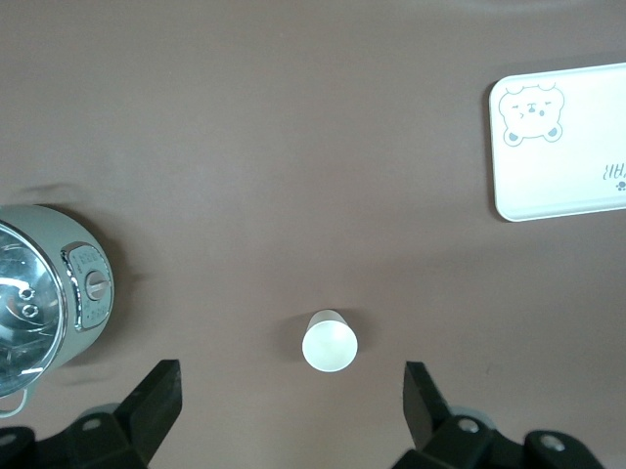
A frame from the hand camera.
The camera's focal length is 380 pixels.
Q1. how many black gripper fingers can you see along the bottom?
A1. two

Q2. Is the cup @ (331, 341) rightward of where the gripper currently is? Answer yes or no.
A2. Yes

Q3. How far must the jaws travel forward to reach the level of the cup @ (331, 341)? Give it in inches.
A3. 14

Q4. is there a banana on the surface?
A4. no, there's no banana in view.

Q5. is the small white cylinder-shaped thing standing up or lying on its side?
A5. standing up

